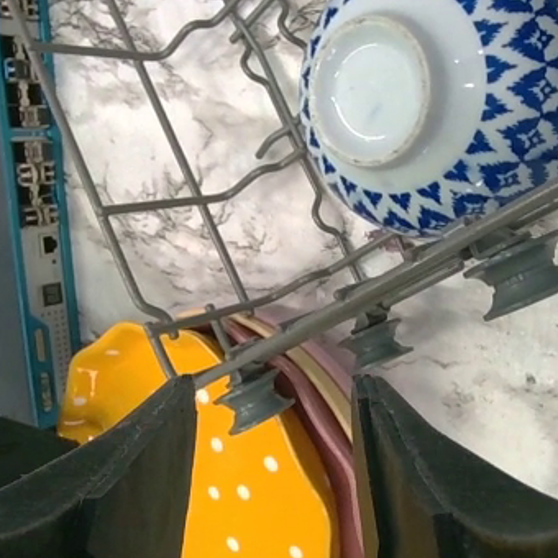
The fingertips would come level with the patterned bowl at (452,74) after a forward move of 10.5 centimeters.
Along where the gripper points, the separation between its tips and the orange white-dotted scalloped plate at (258,557) is 3.1 centimeters.
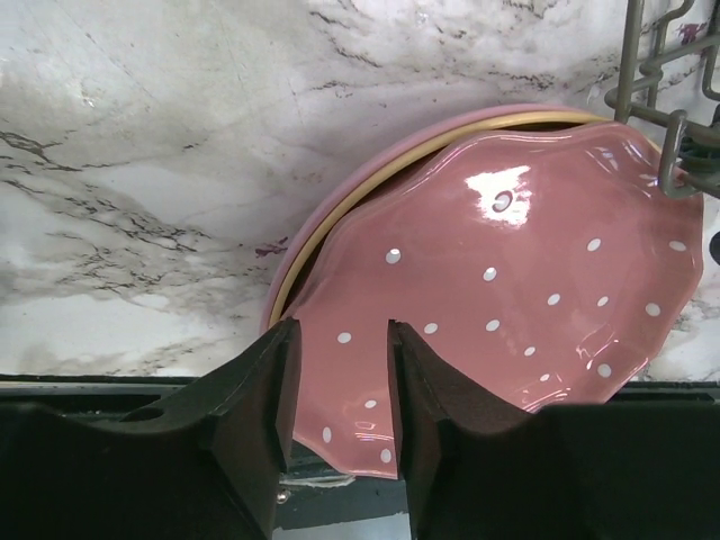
The fingertips would come level with the pink plate at (541,261) after a forward move of 4.5 centimeters.
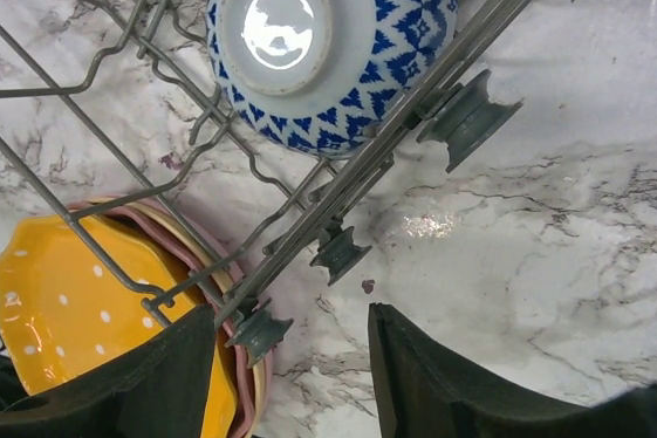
The fingertips would come level with the patterned bowl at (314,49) after a forward move of 8.3 centimeters.
